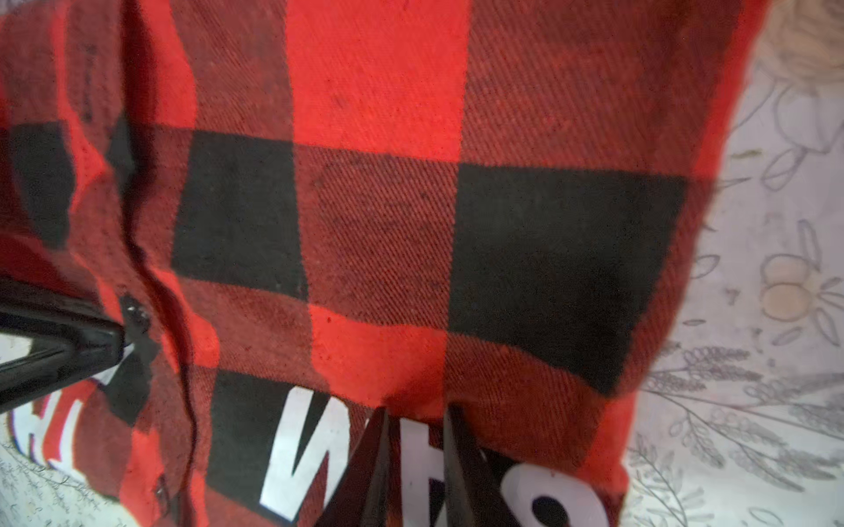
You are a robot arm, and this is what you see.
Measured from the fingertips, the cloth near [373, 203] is 6.6 centimetres away.
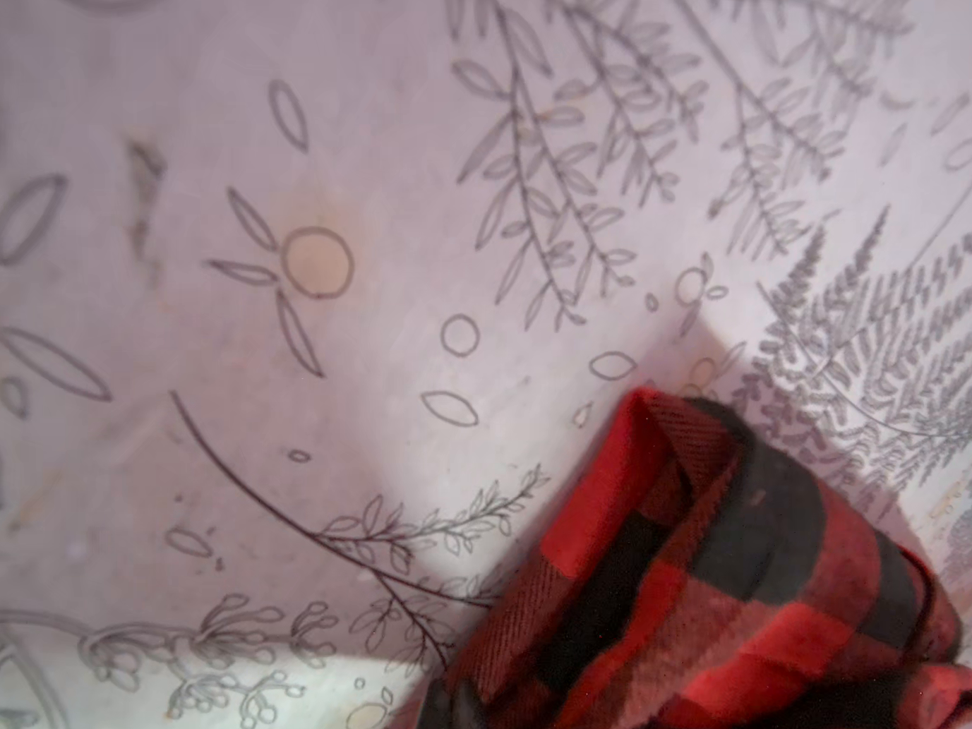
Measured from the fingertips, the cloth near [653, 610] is 4.3 centimetres away.
